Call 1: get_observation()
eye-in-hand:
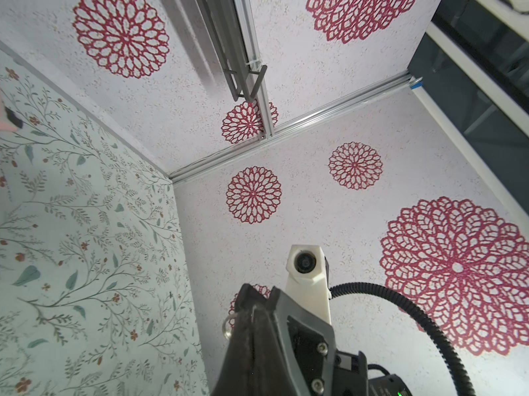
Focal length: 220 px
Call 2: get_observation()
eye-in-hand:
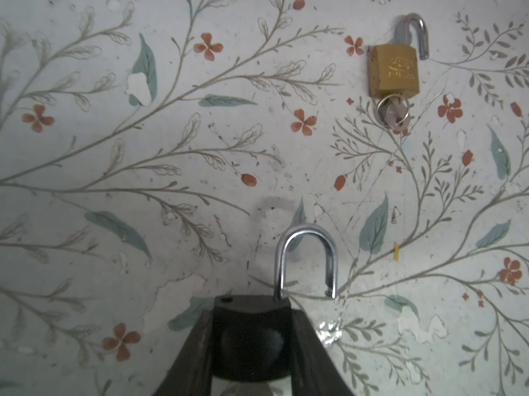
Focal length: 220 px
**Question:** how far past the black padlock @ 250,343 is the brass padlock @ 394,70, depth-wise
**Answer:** Something like 4.1 centimetres.

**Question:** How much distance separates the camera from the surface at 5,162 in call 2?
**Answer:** About 9.3 centimetres.

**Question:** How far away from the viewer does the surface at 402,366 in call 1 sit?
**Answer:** Depth: 59.0 centimetres.

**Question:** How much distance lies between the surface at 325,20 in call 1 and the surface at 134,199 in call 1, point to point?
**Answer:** Just about 64.9 centimetres.

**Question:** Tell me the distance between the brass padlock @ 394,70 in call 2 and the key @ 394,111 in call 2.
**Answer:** Best guess: 2.0 centimetres.

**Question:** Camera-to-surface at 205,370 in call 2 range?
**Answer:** Roughly 7.4 centimetres.

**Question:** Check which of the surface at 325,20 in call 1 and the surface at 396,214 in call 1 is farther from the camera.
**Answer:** The surface at 396,214 in call 1 is more distant.

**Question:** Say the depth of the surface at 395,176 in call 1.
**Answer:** Close to 73.6 centimetres.

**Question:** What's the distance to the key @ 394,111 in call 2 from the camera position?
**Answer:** 13.2 centimetres, roughly.

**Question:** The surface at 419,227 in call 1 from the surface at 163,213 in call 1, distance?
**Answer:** Approximately 77.0 centimetres.

